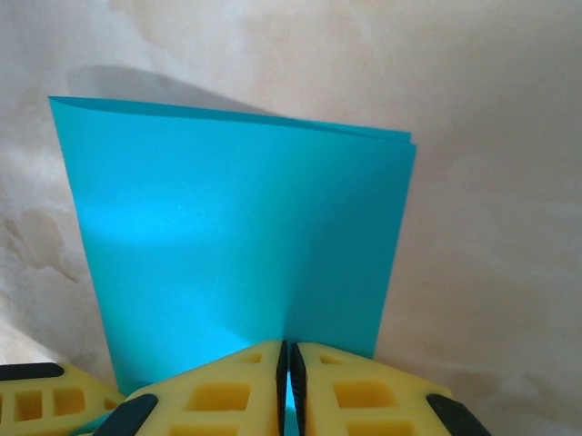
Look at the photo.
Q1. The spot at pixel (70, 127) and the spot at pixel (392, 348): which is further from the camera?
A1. the spot at pixel (70, 127)

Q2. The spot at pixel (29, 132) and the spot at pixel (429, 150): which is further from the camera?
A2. the spot at pixel (29, 132)

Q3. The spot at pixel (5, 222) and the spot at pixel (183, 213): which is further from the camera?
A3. the spot at pixel (5, 222)

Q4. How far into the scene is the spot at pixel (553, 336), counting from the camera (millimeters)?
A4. approx. 62 mm

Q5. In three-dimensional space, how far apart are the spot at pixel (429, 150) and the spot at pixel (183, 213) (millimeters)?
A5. approx. 61 mm

